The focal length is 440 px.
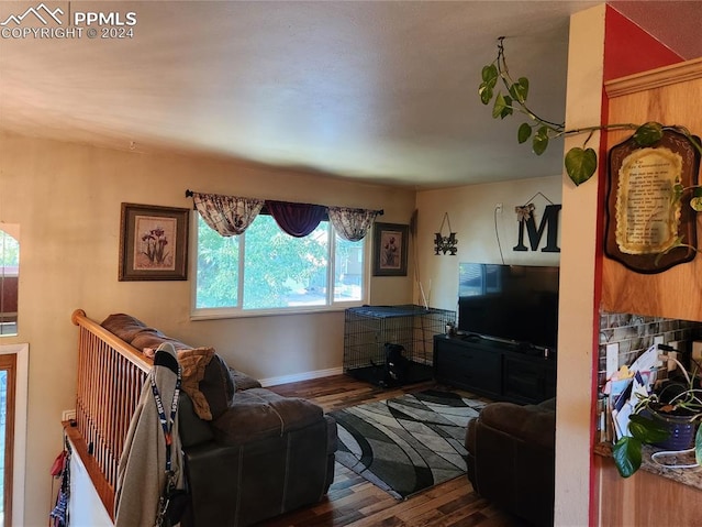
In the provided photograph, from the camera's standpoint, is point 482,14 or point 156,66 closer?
point 482,14

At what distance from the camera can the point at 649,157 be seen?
128 cm

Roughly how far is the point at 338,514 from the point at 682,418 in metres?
1.90

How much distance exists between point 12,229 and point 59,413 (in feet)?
4.93

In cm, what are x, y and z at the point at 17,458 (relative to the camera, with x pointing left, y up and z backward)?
(258, -150, -342)

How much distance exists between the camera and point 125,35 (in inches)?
68.1

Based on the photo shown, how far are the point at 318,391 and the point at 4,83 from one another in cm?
358

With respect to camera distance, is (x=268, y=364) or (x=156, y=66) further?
(x=268, y=364)

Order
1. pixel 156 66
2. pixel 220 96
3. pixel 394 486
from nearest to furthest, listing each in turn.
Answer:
1. pixel 156 66
2. pixel 220 96
3. pixel 394 486

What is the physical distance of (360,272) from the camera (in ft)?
18.3

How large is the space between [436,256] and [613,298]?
14.3 ft

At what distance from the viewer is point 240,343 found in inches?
180

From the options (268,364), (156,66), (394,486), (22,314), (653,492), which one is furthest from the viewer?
(268,364)

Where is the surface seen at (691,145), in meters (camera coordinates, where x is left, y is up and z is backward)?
(-0.92, 0.32, -1.20)

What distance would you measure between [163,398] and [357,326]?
141 inches

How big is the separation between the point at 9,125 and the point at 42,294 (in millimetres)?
1269

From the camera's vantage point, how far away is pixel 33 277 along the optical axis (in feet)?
11.4

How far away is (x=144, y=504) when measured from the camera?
1.94 meters

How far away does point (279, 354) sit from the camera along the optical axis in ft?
15.9

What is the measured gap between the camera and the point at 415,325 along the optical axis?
591 cm

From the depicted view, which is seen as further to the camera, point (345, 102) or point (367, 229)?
point (367, 229)

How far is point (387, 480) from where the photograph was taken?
2930mm

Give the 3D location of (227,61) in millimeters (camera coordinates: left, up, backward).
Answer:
(533, 876, -1923)
